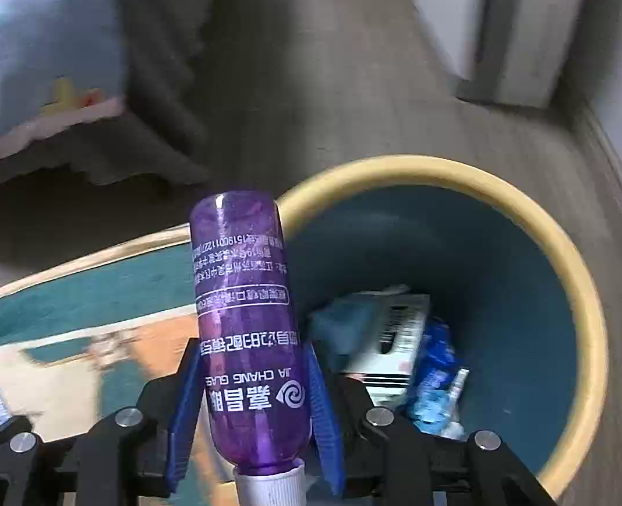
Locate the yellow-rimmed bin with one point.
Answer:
[592,326]

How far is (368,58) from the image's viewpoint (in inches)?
28.40

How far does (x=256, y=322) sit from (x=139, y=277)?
191mm

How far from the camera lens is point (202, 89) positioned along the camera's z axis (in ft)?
2.37

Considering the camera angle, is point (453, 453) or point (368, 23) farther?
point (368, 23)

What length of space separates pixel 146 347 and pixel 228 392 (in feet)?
0.54

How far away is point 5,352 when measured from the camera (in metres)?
0.24

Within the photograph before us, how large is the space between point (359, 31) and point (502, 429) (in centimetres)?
88.0

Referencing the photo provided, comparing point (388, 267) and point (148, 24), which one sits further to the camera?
point (148, 24)

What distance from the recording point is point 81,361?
22.9cm

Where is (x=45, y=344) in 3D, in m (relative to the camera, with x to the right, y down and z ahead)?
(-0.224, 0.078, 0.237)

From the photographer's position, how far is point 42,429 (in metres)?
0.20

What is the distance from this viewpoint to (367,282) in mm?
360

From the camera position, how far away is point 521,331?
0.856 ft

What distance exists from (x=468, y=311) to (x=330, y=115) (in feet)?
1.48

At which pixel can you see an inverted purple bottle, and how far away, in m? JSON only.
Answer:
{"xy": [251, 344], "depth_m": 0.099}

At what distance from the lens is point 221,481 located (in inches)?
6.61

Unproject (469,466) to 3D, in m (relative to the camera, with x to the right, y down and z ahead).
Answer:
(0.040, 0.049, 0.068)

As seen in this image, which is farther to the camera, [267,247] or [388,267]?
[388,267]
